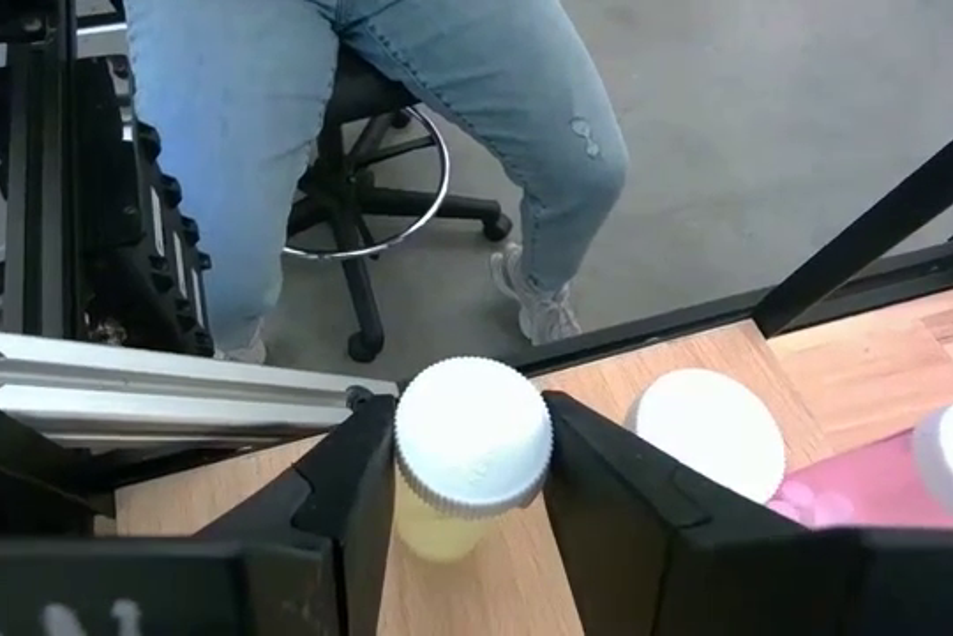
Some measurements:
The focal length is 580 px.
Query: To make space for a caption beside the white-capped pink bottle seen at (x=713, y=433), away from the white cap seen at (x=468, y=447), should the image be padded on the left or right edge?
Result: right
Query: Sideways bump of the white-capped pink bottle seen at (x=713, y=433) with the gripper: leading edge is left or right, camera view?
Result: right
